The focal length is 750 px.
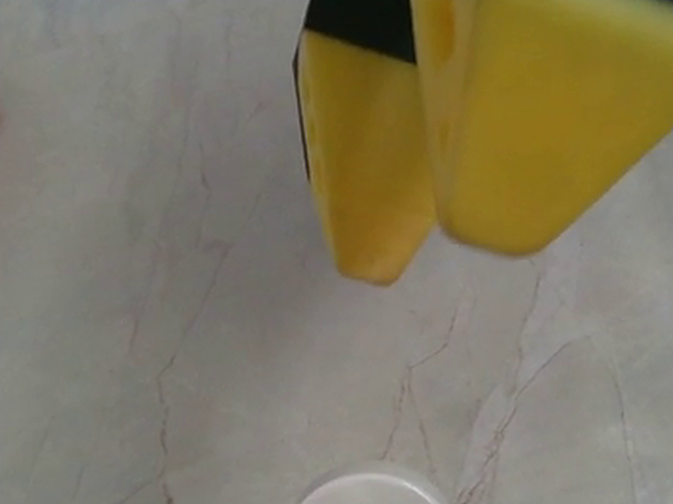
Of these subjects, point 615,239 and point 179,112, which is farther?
point 179,112

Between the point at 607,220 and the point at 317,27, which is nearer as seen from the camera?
the point at 317,27

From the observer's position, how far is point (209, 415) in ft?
0.809

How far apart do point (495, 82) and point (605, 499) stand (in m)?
0.174

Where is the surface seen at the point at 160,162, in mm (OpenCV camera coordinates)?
(-76, -38, 327)

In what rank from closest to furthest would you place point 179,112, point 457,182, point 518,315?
point 457,182
point 518,315
point 179,112

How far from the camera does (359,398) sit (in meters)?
0.247

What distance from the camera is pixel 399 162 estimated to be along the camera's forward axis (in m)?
0.184

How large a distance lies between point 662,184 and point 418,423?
0.483 ft

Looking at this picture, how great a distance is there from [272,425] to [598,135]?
0.579 feet

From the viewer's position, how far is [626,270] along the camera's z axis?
0.897 ft

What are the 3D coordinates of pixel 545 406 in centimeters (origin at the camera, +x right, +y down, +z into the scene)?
(6.9, 5.1, 24.0)

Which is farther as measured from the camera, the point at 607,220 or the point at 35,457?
the point at 607,220

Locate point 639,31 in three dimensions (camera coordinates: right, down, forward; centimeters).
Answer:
(3.3, -2.4, 8.2)

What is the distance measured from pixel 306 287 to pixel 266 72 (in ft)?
0.426

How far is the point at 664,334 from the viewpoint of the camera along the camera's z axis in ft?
0.835

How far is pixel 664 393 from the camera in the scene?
240mm

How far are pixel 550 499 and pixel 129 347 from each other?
152 mm

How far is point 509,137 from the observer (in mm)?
92

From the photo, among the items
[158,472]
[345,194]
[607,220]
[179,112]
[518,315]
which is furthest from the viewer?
[179,112]

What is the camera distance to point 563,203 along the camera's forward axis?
0.319ft

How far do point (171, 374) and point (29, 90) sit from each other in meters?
0.184

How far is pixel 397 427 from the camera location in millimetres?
239
